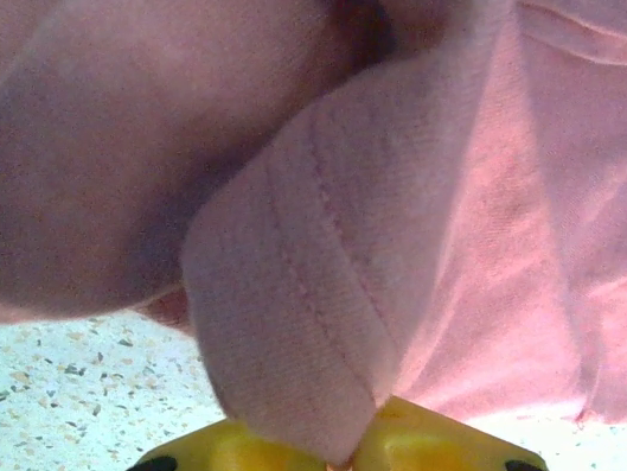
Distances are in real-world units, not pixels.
From the spot at pixel (126, 43) to the spot at pixel (357, 428) it is 0.087 m.
In this image, the depth of the spot at pixel (554, 354) is roughly 0.169 m.
The spot at pixel (1, 127) lies at a distance from the spot at pixel (554, 354) of about 0.184 m.
When the spot at pixel (1, 127) and the spot at pixel (300, 356) are compared by distance to the camera, the closer is the spot at pixel (300, 356).
